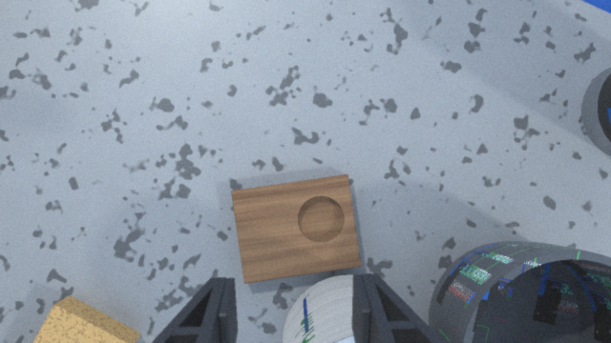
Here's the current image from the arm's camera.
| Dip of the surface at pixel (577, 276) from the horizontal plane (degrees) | 83° |
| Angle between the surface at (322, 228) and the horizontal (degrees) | 0° |
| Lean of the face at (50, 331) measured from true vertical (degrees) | 90° |
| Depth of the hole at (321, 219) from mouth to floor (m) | 0.005 metres |
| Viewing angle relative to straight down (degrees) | 1° |
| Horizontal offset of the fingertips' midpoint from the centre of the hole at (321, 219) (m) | 0.018 metres |
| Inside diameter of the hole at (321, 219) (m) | 0.026 metres |
